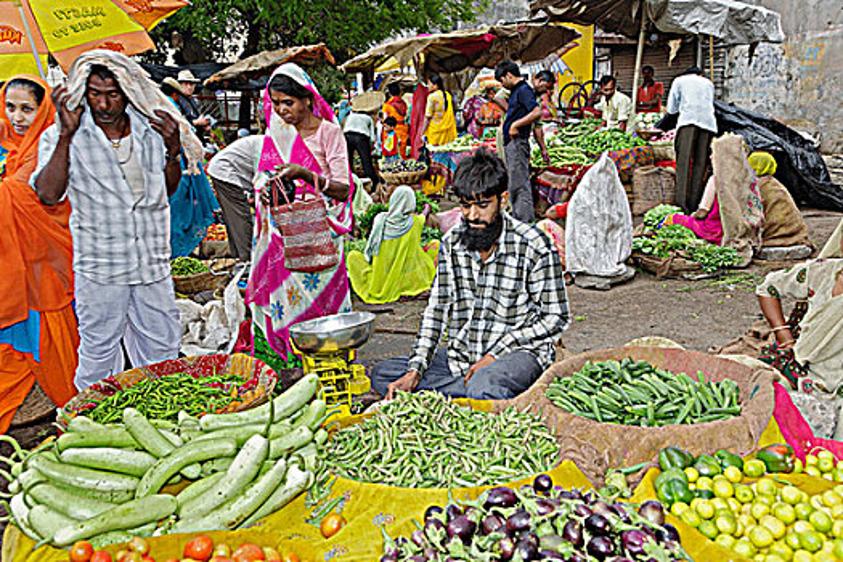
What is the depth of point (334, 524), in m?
1.944
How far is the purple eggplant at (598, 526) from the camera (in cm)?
162.2
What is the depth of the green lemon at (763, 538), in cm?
181.8
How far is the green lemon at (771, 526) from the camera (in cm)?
184.4
